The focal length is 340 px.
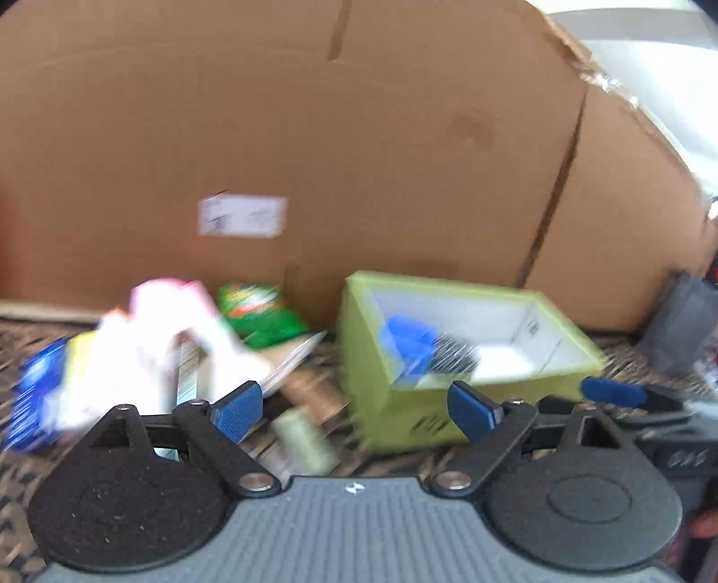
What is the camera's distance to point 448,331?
42.1cm

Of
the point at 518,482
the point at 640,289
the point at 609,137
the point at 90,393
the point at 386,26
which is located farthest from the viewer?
the point at 640,289

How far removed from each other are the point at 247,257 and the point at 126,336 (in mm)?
154

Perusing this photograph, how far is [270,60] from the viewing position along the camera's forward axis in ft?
0.790

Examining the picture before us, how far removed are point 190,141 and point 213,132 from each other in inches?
0.97

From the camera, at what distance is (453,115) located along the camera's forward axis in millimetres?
308

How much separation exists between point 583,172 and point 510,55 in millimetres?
206

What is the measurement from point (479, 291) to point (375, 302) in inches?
5.42

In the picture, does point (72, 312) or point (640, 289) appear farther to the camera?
point (640, 289)

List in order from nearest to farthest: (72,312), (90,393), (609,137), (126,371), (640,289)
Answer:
(90,393) → (126,371) → (72,312) → (609,137) → (640,289)

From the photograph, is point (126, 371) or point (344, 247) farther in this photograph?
point (344, 247)

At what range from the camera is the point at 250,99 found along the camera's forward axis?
258mm

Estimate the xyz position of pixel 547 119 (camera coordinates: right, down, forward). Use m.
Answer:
(0.250, -0.237, 0.329)

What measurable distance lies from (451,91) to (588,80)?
0.777ft

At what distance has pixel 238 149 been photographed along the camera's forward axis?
0.282 meters

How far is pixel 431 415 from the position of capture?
25.7cm

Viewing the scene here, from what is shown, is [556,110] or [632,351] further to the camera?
[632,351]

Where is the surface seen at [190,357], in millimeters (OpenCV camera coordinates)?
(-135, 44, 251)

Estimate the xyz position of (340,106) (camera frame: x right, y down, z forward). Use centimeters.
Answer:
(-1.3, -19.0, 28.2)

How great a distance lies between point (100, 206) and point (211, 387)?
0.762 feet

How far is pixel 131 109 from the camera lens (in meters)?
0.228

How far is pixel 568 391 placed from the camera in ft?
1.002

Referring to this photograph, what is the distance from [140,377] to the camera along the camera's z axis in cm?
22.6
